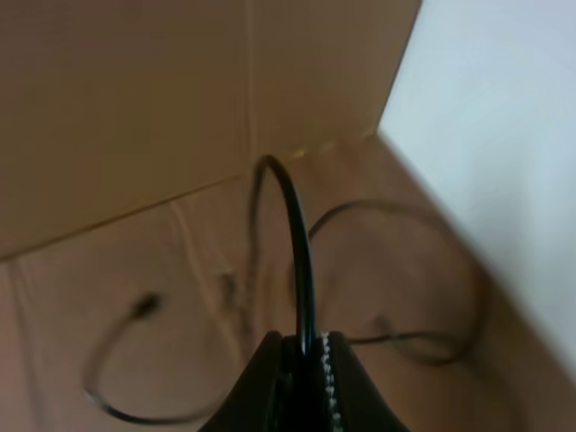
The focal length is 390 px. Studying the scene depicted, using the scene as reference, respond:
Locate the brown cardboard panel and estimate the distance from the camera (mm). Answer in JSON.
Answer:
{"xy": [75, 120], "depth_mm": 380}

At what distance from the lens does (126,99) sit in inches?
15.26

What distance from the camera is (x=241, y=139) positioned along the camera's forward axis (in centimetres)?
50.9

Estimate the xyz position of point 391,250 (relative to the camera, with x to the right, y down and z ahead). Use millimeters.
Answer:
(139, 46, 517)

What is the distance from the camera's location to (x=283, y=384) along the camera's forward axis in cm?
7.6

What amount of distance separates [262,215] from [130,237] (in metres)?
0.170

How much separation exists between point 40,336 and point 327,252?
33.9 centimetres

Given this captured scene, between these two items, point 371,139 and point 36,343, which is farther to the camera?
point 371,139

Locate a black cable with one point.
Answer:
[301,240]

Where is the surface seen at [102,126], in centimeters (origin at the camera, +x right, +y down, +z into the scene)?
(-18.6, -9.0, 39.9)

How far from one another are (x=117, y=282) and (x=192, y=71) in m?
0.259

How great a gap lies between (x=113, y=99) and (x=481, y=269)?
1.585ft

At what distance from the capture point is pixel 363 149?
611mm

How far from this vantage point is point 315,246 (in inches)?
20.21

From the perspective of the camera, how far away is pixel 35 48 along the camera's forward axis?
1.029 ft

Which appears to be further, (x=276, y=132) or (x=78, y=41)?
(x=276, y=132)

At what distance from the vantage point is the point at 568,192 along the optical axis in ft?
1.256

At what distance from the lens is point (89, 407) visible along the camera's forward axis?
398mm

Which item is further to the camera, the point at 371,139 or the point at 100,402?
the point at 371,139
